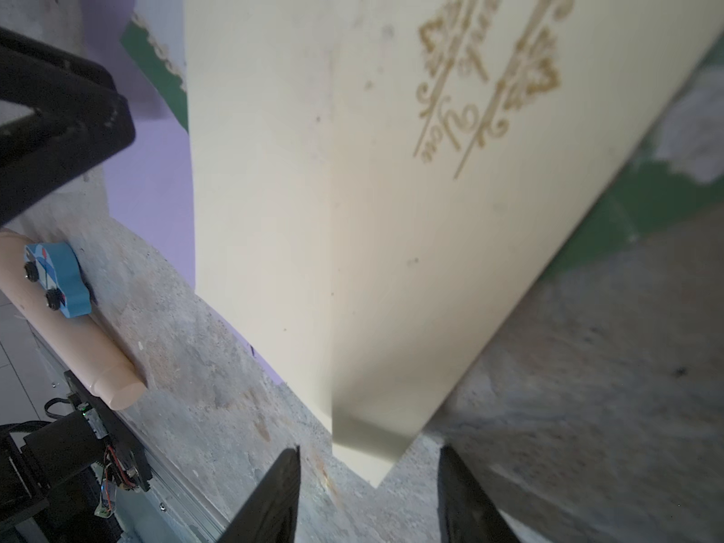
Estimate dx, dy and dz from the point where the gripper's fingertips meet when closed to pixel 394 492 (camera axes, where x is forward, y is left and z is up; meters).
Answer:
(0.018, -0.013, -0.020)

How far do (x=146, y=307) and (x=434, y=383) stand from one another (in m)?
0.196

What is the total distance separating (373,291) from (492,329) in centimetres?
3.0

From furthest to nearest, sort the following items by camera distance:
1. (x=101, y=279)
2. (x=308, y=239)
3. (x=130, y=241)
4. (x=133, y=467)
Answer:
1. (x=133, y=467)
2. (x=101, y=279)
3. (x=130, y=241)
4. (x=308, y=239)

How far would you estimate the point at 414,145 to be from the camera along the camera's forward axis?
64mm

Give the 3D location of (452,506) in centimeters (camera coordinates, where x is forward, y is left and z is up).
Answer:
(7.1, -2.2, -5.4)

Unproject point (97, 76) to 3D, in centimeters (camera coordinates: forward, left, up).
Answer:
(10.7, 8.9, 6.1)

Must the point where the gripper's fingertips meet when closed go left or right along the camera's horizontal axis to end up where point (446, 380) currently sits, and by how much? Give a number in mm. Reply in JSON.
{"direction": "right", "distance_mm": 23}

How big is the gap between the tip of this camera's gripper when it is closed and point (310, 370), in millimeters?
33

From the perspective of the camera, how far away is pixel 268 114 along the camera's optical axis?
0.082 metres

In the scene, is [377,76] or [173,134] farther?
[173,134]

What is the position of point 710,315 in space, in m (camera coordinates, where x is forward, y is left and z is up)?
(0.051, -0.059, -0.007)

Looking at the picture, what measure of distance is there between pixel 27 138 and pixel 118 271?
5.15 inches

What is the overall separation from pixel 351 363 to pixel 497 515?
0.160 feet

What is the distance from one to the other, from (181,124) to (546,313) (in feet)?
0.411

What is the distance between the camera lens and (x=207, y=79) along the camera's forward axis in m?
0.092

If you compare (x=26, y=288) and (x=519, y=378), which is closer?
(x=519, y=378)

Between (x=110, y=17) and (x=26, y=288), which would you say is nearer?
(x=110, y=17)

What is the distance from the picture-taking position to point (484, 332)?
6.8 cm

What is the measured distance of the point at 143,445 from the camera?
0.311 m

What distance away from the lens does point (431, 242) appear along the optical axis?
0.068 meters

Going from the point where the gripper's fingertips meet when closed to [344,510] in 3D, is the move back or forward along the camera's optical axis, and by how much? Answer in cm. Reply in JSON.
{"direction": "forward", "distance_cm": 4.1}

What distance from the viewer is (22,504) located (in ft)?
0.934

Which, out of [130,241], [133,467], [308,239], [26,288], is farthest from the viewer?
[133,467]

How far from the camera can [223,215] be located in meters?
0.108

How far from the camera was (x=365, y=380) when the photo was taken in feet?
0.293
